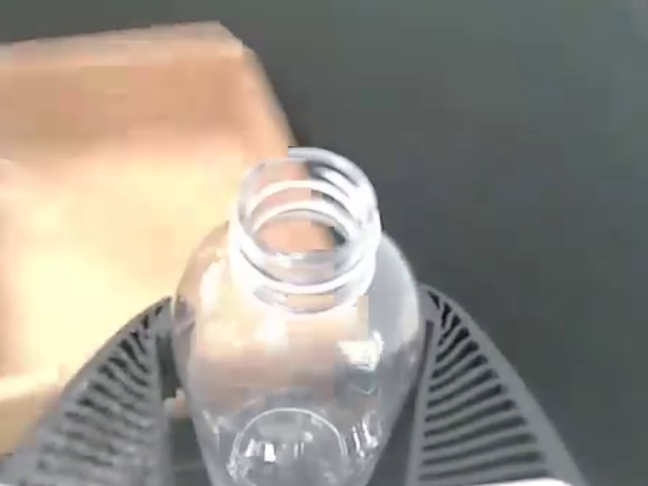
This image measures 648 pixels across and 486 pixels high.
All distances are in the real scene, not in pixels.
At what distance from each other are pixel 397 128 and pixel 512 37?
10.3 centimetres

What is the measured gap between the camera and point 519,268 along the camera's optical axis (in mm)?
304

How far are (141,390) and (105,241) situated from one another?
0.19m

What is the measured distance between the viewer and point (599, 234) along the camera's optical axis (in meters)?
0.32

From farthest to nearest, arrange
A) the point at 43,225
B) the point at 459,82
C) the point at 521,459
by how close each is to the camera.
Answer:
the point at 459,82, the point at 43,225, the point at 521,459

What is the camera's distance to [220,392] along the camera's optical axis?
0.364 feet

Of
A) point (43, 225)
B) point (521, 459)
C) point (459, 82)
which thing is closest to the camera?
point (521, 459)

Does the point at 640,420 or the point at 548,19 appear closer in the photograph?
the point at 640,420

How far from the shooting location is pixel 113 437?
93mm

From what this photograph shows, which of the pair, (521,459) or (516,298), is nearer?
(521,459)

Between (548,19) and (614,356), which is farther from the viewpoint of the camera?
(548,19)

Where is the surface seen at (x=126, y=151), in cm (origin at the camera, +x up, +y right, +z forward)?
(4.2, -9.0, 29.5)

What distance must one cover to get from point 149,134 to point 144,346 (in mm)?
208

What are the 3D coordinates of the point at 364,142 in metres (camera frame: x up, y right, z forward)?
(0.051, 0.021, 0.328)

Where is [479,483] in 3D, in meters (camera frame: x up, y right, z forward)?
(-0.030, 0.020, 0.085)

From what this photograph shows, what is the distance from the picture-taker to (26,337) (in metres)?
0.25

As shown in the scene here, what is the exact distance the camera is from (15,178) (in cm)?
28.2

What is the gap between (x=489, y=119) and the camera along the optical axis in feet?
1.13

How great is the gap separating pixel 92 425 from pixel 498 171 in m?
0.27

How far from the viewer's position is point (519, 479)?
0.09m

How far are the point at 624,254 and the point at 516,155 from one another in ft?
0.23

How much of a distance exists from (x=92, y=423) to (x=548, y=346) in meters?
0.23

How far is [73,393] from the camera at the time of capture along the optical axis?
0.322ft
